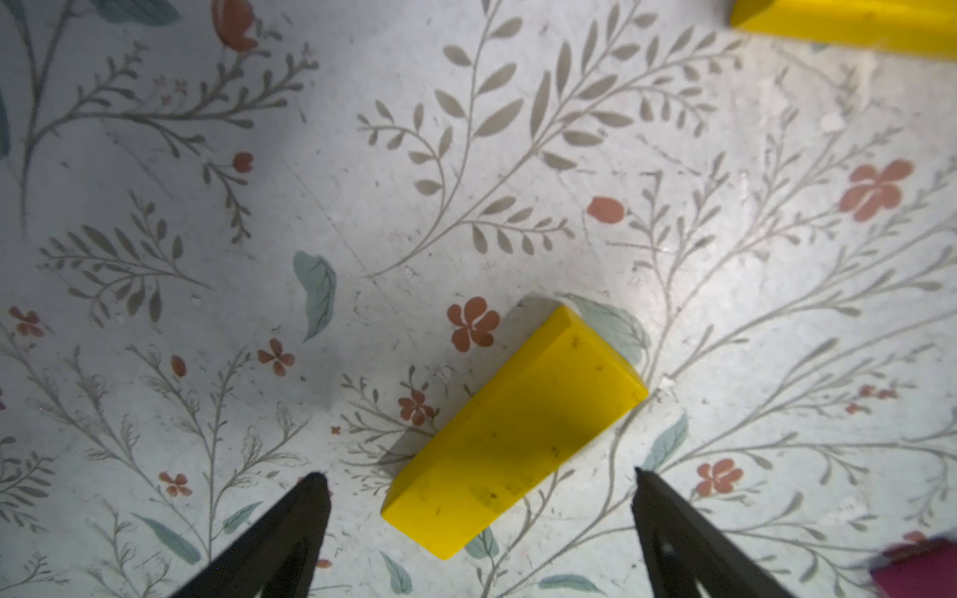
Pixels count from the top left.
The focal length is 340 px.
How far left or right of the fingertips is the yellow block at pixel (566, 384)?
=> 2.3cm to the right
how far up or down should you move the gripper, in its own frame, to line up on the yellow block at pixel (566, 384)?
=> 2.9cm up
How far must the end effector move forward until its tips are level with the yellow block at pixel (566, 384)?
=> roughly 0.7cm
